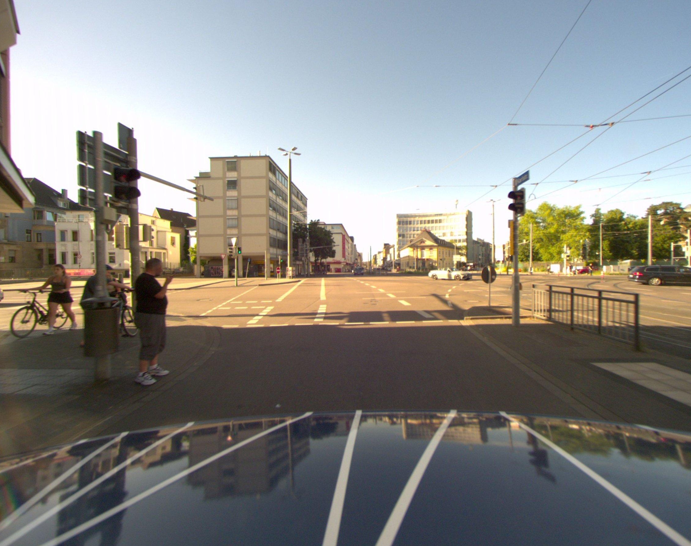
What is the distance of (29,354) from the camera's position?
19.6 ft

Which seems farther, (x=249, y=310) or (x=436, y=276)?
(x=436, y=276)

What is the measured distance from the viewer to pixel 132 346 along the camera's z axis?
3892 millimetres

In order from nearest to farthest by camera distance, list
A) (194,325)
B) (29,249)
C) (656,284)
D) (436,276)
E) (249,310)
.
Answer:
(194,325) → (249,310) → (656,284) → (436,276) → (29,249)

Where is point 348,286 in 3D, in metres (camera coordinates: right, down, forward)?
(0.27, 1.05, 21.53)

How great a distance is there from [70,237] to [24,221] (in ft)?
34.5

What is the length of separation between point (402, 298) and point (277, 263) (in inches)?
1523

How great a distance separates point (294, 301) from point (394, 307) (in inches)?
206

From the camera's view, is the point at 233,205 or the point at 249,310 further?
the point at 233,205

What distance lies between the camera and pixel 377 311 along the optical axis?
33.6ft

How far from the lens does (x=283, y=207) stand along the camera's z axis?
172 feet

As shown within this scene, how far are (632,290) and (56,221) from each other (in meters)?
79.9

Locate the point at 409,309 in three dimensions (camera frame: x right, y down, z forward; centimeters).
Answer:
(241, 137, 1033)

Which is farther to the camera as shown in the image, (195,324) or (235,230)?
(235,230)

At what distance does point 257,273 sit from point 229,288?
2729 centimetres

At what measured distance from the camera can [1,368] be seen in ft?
16.8

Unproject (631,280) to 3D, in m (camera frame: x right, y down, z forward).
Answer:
(20.65, 0.58, 19.21)

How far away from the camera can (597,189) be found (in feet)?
57.0

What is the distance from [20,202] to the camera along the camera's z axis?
24.2ft

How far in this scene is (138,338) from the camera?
3.93m

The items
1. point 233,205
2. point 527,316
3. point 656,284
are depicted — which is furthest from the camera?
point 233,205

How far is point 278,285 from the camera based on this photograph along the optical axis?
78.0 ft

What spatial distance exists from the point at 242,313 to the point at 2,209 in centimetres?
653
